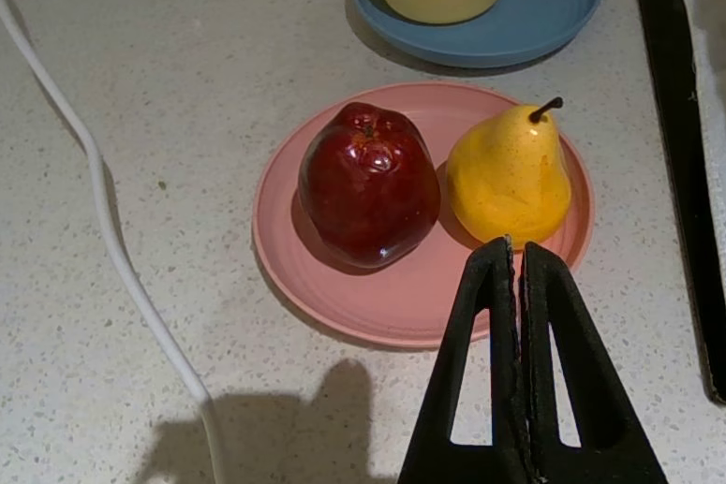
the on-screen vertical direction for getting the yellow pear to the pink plate @ (387, 306) is down
For the pink plate @ (387, 306) to get to the yellow pear, it must be dragged across the image to the right.
To place the red apple at the yellow pear, the robot would have to move it horizontally to the right in the image.
Sliding the red apple over to the pink plate @ (387, 306) would move it in the image in this vertical direction: down.
